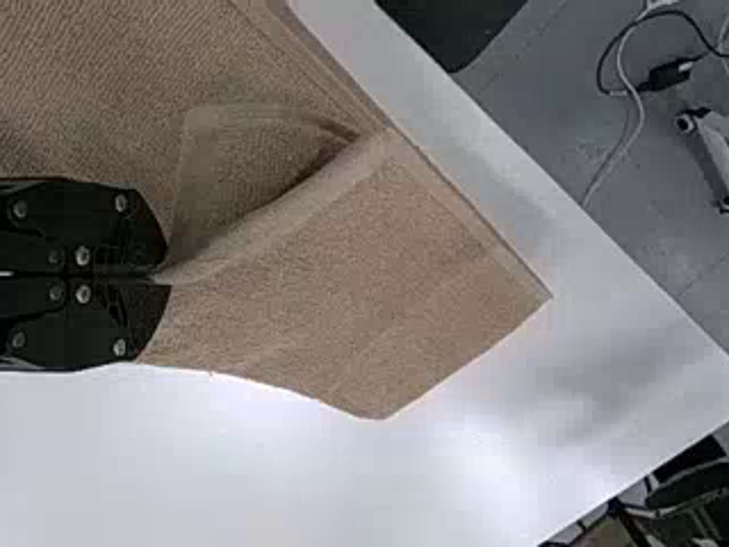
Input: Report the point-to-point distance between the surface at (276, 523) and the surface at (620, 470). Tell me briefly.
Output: Straight line: 446mm.
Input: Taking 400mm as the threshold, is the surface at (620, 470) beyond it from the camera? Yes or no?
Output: Yes.
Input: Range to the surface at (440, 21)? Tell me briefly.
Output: I'd estimate 699mm.
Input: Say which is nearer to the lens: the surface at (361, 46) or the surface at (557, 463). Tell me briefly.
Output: I'd say the surface at (361, 46).
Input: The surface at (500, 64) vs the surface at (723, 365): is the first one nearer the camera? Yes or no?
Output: No.
